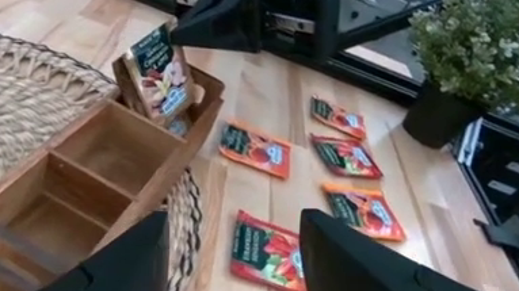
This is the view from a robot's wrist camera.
Query: The tray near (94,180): how far in front of the fingers, along the direction the hand points?
A. 16.0 cm
B. 7.4 cm
Result: A.
Query: How does the arm need to move the fingertips, in the gripper frame, to reach the red strawberry sachet near (266,245)?
A. left 4.4 cm, up 13.3 cm and forward 21.1 cm
B. left 4.4 cm, down 13.3 cm and forward 21.1 cm
C. right 4.4 cm, down 13.3 cm and forward 21.1 cm
D. right 4.4 cm, up 13.3 cm and forward 21.1 cm
Result: C.
Query: What lateral offset do the fingertips have to make up to be aligned with the tray?
A. right 7.7 cm
B. left 7.7 cm
Result: B.
